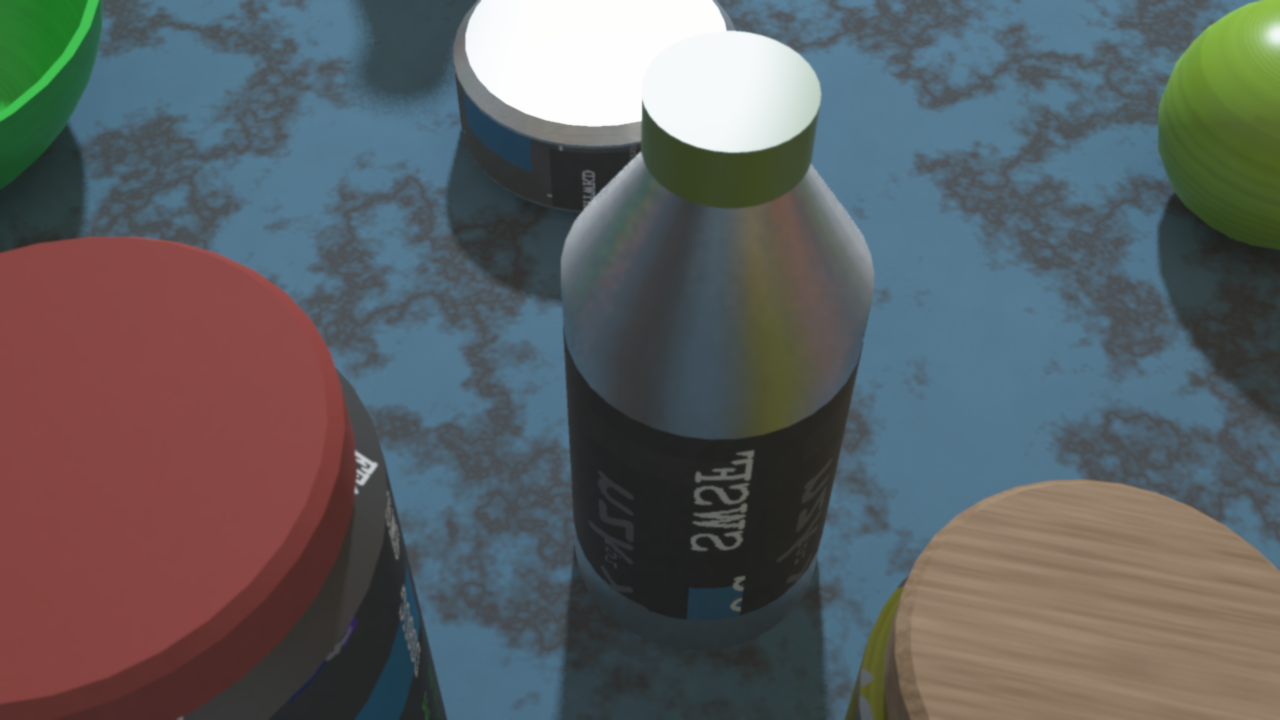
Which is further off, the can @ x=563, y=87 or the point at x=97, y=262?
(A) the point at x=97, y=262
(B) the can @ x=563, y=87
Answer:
(B) the can @ x=563, y=87
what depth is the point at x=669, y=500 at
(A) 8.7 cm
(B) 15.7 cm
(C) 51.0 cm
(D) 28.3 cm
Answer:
(D) 28.3 cm
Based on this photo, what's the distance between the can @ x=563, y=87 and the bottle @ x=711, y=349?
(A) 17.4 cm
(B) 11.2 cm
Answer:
(A) 17.4 cm
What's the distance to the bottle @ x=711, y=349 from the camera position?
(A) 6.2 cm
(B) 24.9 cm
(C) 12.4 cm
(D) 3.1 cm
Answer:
(B) 24.9 cm
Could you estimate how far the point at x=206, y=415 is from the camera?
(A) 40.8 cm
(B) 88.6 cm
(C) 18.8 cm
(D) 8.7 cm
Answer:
(C) 18.8 cm
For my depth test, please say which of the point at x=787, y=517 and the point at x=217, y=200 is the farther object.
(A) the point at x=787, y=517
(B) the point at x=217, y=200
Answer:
(B) the point at x=217, y=200
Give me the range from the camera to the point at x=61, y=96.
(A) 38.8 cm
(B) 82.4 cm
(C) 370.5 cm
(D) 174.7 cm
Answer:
(A) 38.8 cm
